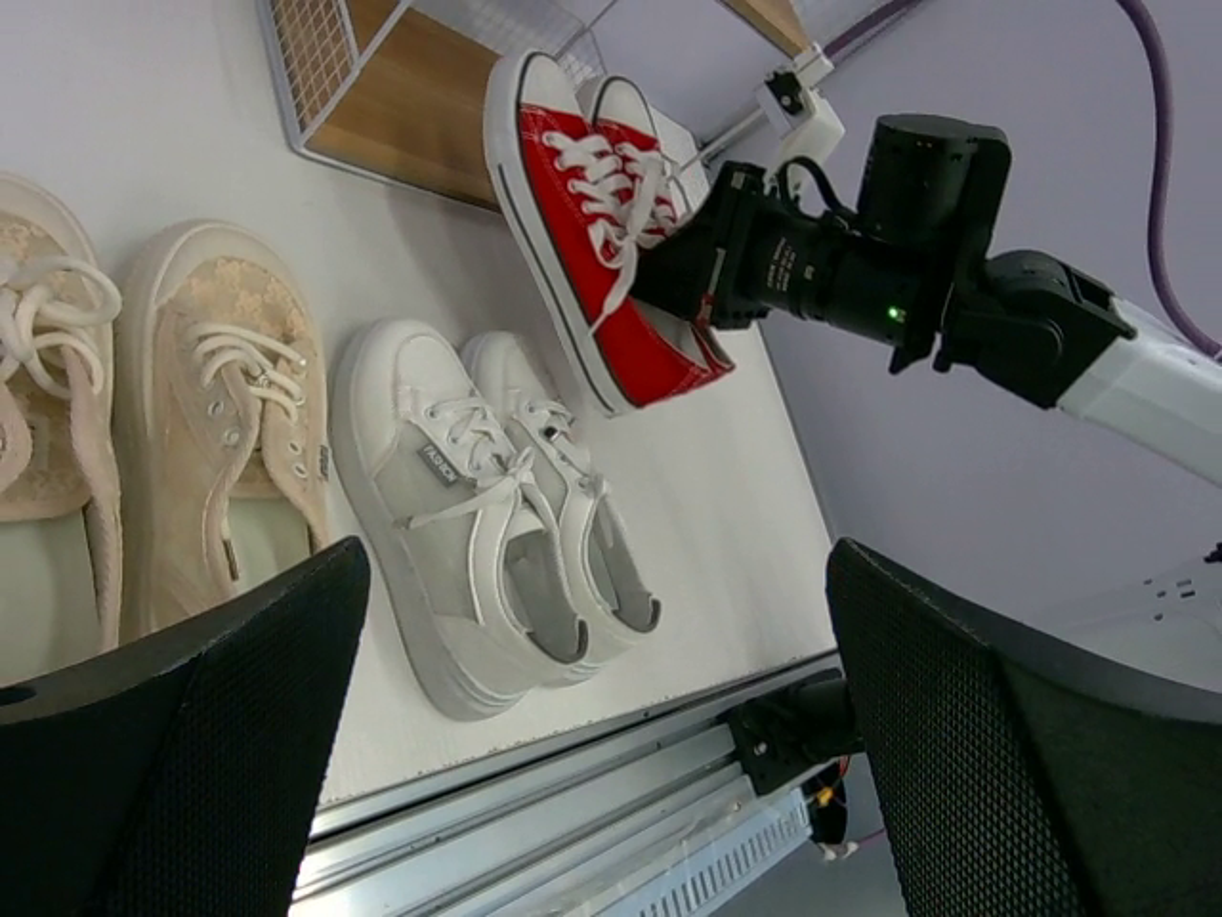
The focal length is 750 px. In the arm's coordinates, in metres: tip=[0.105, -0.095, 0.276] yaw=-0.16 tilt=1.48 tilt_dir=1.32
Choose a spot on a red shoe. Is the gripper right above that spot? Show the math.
Red shoe: at (579, 220)
Spot straight below the gripper: (143, 754)
Error right in the image ≈ 0.116 m
Error up in the image ≈ 0.316 m
Image right, in the arm's axes = (cos(yaw), sin(yaw)) = (cos(-0.16), sin(-0.16)) = (0.987, -0.159)
Image up, in the arm's axes = (-sin(yaw), cos(yaw)) = (0.159, 0.987)
Move = error right × image right + error up × image up = 0.116 × (0.987, -0.159) + 0.316 × (0.159, 0.987) = (0.165, 0.293) m
New position = tip + move = (0.105, -0.095) + (0.165, 0.293) = (0.270, 0.198) m
Length of the move = √(0.165² + 0.293²) = 0.336 m
Lined up (within 0.02 m)? 0.336 ≥ 0.02, so no
